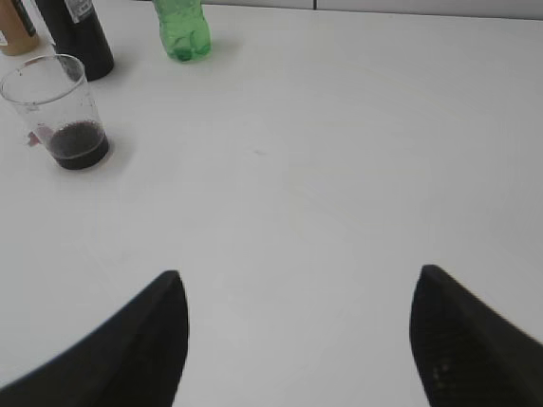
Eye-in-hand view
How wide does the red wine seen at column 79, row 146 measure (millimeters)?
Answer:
51 millimeters
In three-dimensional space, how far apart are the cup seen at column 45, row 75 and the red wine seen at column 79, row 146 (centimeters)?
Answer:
8 centimeters
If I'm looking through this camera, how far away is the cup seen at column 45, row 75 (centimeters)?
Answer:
46 centimeters
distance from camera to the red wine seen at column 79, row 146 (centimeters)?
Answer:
45 centimeters
